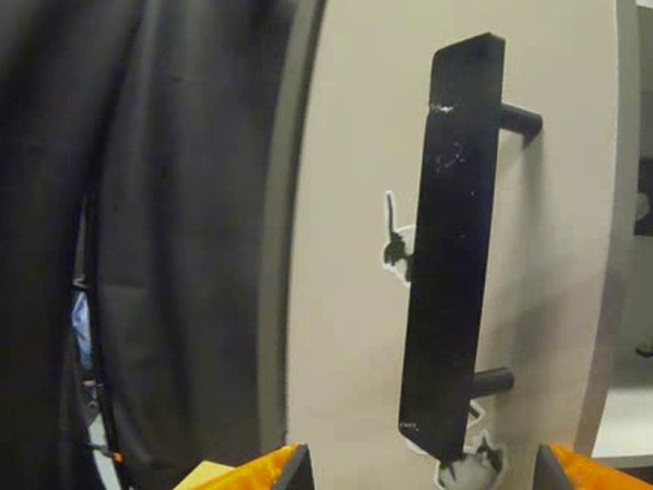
- camera to point 214,465 distance pls
No need to be exact.
- 0.77 metres.
- If I drew a straight line from point 105,102 to point 51,265, how long would it be? No need to be exact.
- 0.30 metres.
- Need depth of point 51,265 from the camera. No need to be exact.
- 0.65 metres.
- Looking at this photo, what's the depth of point 105,102? No need to be exact.
- 0.70 metres.
- Depth order question: does point 57,218 come after point 199,301 going away from the camera? (Y/N)
- N.
- Less than 0.06 metres from the camera: is that where point 527,9 is? (Y/N)
- N.
